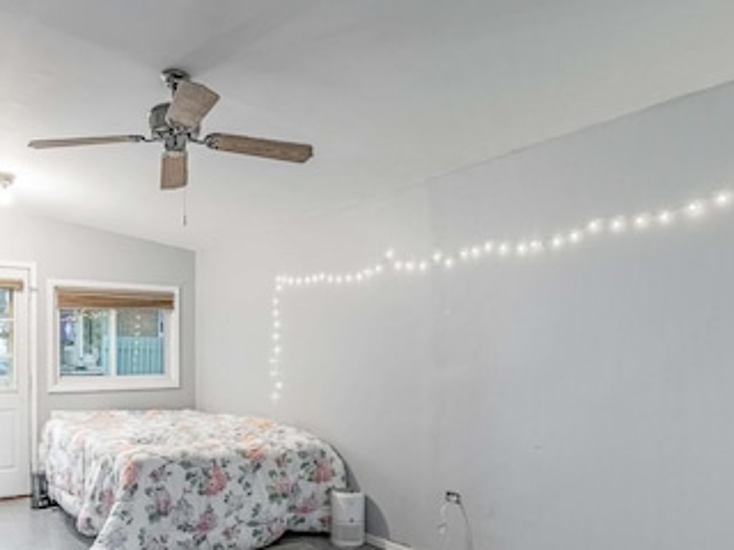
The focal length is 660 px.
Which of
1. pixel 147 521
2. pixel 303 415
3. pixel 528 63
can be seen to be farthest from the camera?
pixel 303 415

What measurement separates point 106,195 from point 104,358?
1.71 meters

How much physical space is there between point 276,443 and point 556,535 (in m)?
1.75

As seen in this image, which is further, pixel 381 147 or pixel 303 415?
pixel 303 415

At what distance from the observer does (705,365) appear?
2.85 meters

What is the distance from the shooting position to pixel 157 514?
11.2 ft

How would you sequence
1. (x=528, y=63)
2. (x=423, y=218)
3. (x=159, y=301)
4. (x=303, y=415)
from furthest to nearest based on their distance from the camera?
(x=159, y=301) > (x=303, y=415) > (x=423, y=218) > (x=528, y=63)

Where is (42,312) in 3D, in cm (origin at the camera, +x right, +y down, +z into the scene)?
(-270, 30, 516)

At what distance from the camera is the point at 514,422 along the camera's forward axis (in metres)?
3.46

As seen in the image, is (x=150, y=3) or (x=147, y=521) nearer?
(x=150, y=3)

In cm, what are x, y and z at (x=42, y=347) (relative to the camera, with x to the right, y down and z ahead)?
(-270, 59, 513)

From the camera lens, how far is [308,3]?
90.5 inches

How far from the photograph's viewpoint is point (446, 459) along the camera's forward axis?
376cm

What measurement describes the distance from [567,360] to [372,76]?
5.18 ft

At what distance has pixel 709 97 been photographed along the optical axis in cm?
295

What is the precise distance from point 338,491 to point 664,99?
108 inches

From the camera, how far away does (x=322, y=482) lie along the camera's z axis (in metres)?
4.22

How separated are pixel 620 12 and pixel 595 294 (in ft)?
4.13

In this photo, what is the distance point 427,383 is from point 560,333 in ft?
2.87

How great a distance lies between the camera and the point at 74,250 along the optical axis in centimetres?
541

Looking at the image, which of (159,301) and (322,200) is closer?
(322,200)

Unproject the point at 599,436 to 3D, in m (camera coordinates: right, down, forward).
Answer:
(1.02, 0.74, 3.14)

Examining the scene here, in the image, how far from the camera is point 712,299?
2861mm
